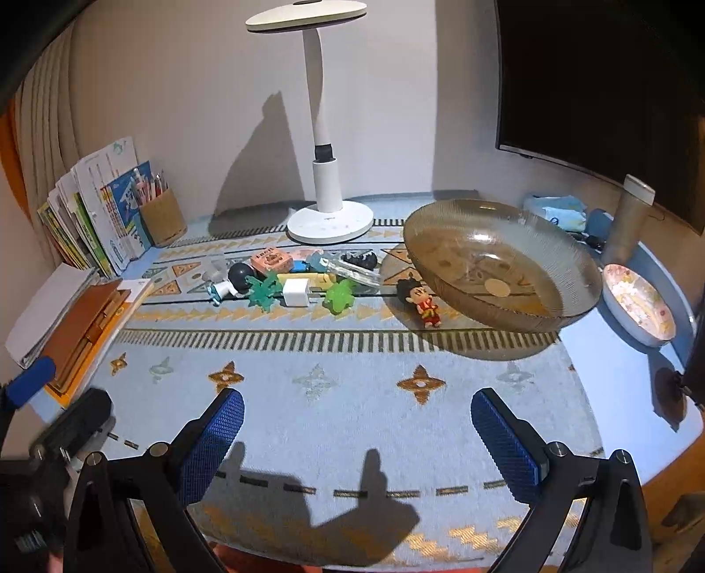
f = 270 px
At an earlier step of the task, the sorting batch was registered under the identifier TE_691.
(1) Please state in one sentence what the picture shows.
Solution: The picture shows a gripper's blue-padded jaws in front of a cloth-covered desk holding assorted small objects and household items.
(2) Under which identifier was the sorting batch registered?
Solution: The identifier TE_691.
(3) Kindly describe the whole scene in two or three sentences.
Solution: A desk covered with a patterned cloth stands against a pale wall, with a white lamp at the back and a cluster of small, colourful objects near the centre. A large amber-tinted bowl is on the right, below a dark screen, while books and papers are on the left. Two dark gripper arms with blue pads extend into the foreground.
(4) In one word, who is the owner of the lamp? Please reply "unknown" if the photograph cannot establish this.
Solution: Unknown
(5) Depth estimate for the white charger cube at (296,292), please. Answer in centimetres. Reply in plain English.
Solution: The white charger cube at (296,292) sits about 31.4 cm away.
